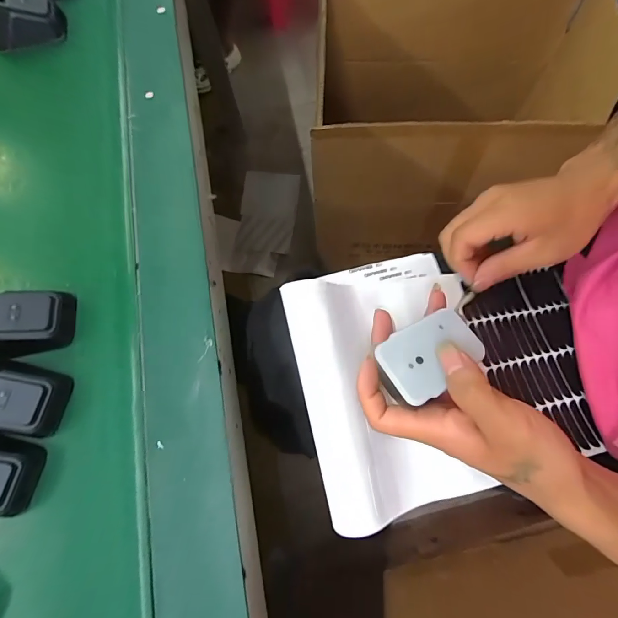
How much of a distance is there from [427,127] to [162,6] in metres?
0.348

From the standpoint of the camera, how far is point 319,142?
53.0cm

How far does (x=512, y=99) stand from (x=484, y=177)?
35.0 cm

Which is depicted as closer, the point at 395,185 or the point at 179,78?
the point at 179,78

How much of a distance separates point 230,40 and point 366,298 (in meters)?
1.407

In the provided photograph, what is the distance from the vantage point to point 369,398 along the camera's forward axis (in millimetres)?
240

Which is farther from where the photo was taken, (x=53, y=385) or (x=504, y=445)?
(x=53, y=385)

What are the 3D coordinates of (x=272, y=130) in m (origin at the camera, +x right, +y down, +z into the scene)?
(-0.115, -0.581, 1.171)

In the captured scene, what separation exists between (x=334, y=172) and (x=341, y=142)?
0.068 metres

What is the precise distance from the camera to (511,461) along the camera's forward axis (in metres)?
0.204

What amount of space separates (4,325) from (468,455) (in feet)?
1.008

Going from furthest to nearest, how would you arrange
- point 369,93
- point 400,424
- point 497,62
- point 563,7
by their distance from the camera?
point 369,93 → point 497,62 → point 563,7 → point 400,424

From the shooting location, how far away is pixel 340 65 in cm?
76.7

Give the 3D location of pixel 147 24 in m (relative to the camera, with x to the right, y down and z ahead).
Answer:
(-0.156, -0.278, 0.353)

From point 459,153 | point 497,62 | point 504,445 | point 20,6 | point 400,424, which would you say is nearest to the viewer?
point 504,445

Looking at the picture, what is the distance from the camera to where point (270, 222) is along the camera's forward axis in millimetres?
1112

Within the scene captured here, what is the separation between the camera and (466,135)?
510 millimetres

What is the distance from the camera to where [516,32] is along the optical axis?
650 millimetres

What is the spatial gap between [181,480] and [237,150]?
1136 millimetres

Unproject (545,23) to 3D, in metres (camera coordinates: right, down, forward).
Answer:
(0.432, -0.522, 0.636)

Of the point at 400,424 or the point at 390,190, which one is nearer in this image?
the point at 400,424

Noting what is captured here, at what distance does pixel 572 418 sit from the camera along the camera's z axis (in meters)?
0.290

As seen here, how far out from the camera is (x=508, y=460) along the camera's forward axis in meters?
0.204
